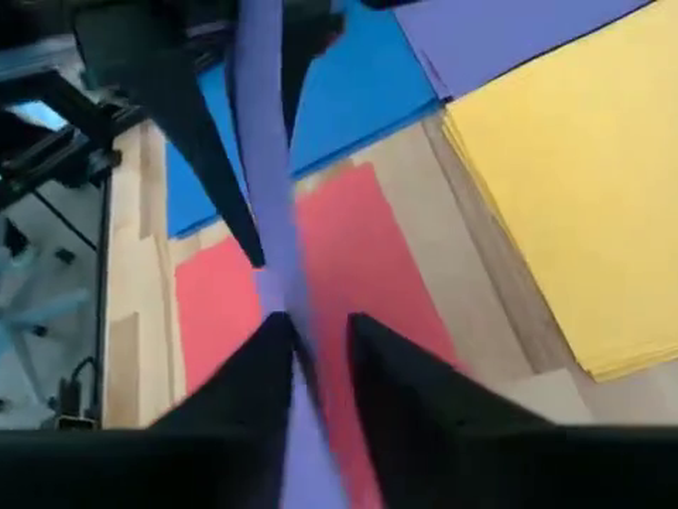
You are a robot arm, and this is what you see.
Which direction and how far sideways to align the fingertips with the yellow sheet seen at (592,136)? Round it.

Right 21 cm

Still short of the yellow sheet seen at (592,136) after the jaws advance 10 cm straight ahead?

Yes

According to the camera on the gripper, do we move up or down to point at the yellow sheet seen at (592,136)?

Up

